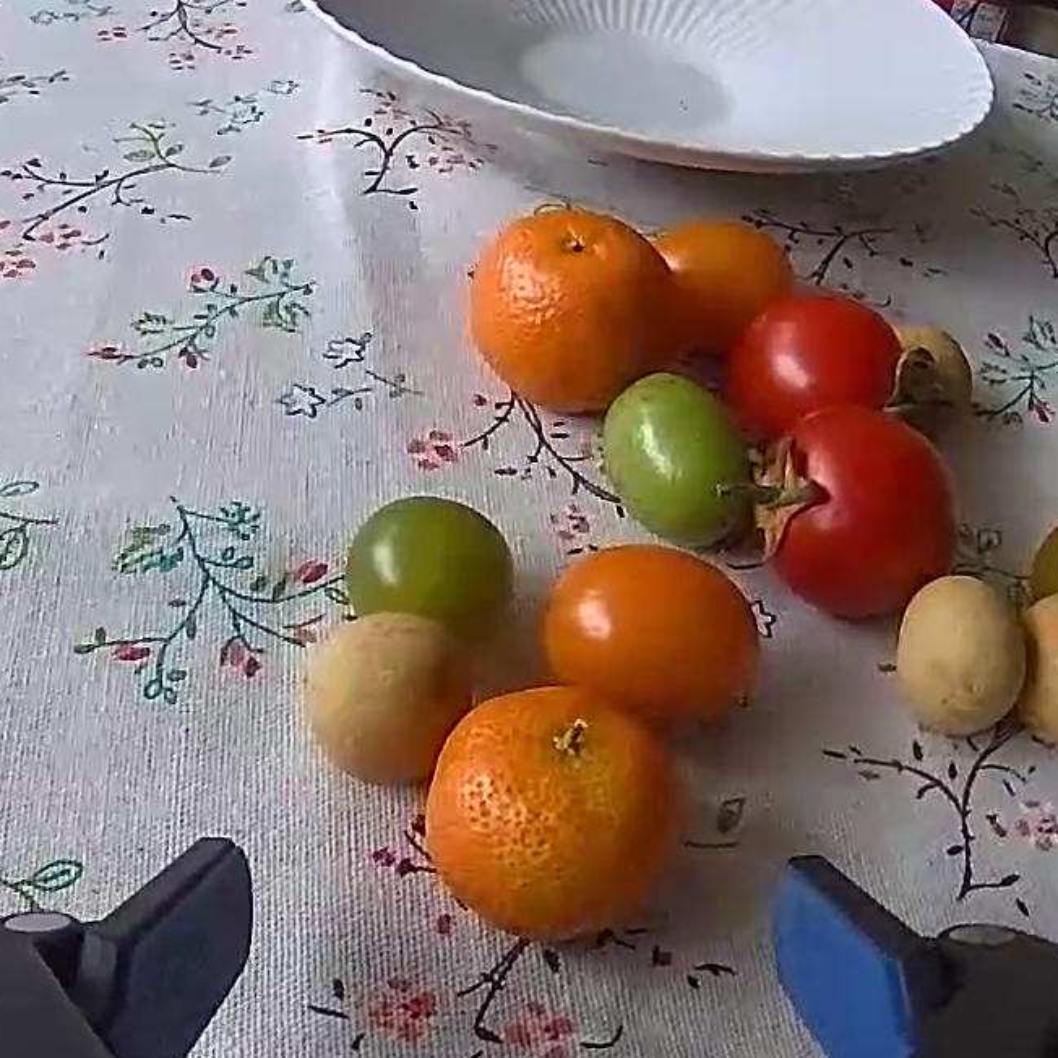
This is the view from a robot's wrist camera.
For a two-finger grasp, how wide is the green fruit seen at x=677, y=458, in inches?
1 inch.
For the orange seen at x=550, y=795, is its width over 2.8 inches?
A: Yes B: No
B
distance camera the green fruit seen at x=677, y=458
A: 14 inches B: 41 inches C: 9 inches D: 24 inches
C
